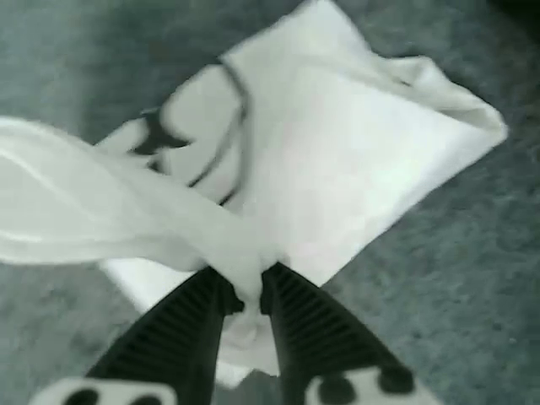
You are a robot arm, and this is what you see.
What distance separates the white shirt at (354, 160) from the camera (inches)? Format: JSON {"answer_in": 7.8}
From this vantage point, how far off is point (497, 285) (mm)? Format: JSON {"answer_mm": 213}
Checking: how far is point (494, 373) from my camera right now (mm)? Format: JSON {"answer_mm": 219}
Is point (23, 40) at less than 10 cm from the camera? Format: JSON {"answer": false}
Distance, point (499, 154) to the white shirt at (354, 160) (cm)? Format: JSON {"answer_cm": 8.0}
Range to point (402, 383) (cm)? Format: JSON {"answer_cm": 7.2}
